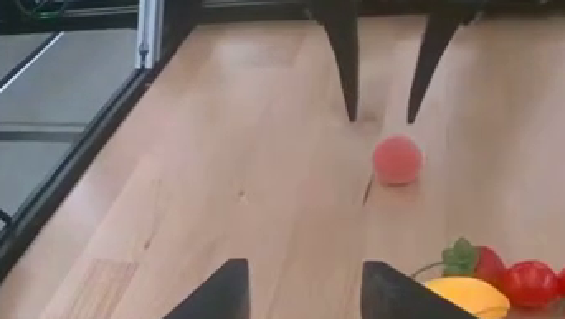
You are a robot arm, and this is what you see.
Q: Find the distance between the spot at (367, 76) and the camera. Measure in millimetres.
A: 506 mm
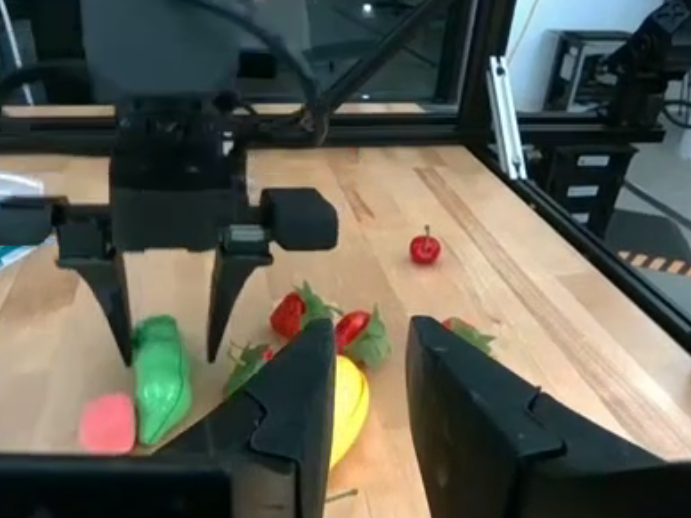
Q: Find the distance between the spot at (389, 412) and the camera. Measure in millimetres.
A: 339 mm
